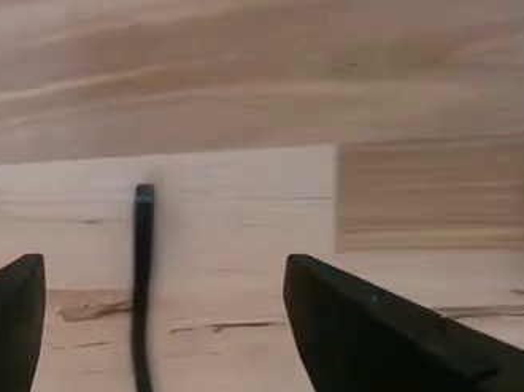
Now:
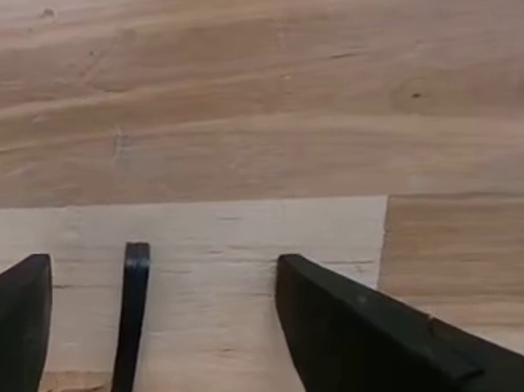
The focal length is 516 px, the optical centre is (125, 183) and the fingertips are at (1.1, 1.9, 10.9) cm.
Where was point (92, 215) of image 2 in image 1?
[115, 164]
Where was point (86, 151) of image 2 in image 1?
[107, 115]
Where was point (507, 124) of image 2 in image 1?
[429, 85]
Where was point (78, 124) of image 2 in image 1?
[99, 96]
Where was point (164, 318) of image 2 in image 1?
[170, 244]
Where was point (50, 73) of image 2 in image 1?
[76, 59]
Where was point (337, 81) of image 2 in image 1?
[290, 56]
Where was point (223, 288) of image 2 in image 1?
[215, 220]
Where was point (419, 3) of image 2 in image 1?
out of view
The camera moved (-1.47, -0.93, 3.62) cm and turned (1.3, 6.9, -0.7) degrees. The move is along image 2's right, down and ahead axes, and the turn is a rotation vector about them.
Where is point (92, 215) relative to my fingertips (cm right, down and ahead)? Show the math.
Same point in image 1: (115, 164)
Lens distortion: small
With the camera's turn undone = (115, 164) rotated by (-1.3, -6.9, 0.7) degrees = (53, 175)
Disparity in y = 175 - 215 = -40 px
Pixels from centre = 175 - 183 = -8 px
Depth = (focal length · move down - pixels from centre · move ahead) / disparity = (516 · (-0.93) - (-8) · 3.62) / (-40) = (-479.88 - (-28.96)) / (-40) = -450.92 / (-40) = 11.3 cm
Right of the camera = (x - centre x) · depth / focal length = (92 - 125) · 11.3 / 516 = -0.7 cm
Down from the camera = (y - centre y) · depth / focal length = (215 - 183) · 11.3 / 516 = 0.7 cm
Offset = (right, down, depth) - fingertips = (-0.7, 0.7, 11.3) - (1.1, 1.9, 10.9) = (-1.8, -1.2, 0.4) cm
Would the fingertips close on that exact spot? maybe
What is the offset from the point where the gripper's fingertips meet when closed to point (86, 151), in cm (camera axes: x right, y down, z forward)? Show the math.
Same point in image 1: (107, 115)
Lens distortion: small
With the camera's turn undone = (107, 115) rotated by (-1.3, -6.9, 0.7) degrees = (45, 126)
Disparity in x = 45 - 86 = -41 px
Pixels from centre = 45 - 125 = -80 px
Depth = (focal length · move right - pixels from centre · move ahead) / disparity = (516 · (-1.47) - (-80) · 3.62) / (-41) = (-758.52 - (-289.6)) / (-41) = -468.92 / (-41) = 11.4 cm
Right of the camera = (x - centre x) · depth / focal length = (86 - 125) · 11.4 / 516 = -0.9 cm
Down from the camera = (y - centre y) · depth / focal length = (151 - 183) · 11.4 / 516 = -0.7 cm
Offset = (right, down, depth) - fingertips = (-0.9, -0.7, 11.4) - (1.1, 1.9, 10.9) = (-2.0, -2.6, 0.5) cm
Would the fingertips close on that exact spot? no
